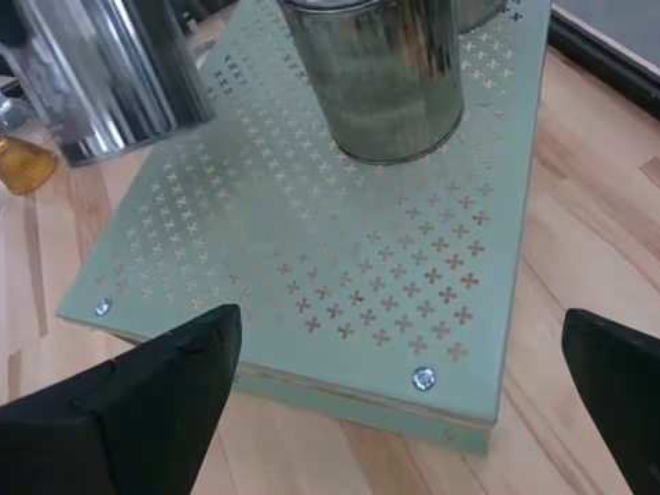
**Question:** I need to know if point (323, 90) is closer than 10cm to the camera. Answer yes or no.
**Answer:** no

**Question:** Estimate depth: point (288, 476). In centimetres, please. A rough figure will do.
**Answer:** 32

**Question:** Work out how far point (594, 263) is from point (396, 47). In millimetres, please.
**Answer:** 245

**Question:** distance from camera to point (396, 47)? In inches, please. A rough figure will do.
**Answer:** 7

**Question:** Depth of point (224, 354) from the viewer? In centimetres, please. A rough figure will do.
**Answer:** 10

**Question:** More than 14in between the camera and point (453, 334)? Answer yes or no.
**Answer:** no

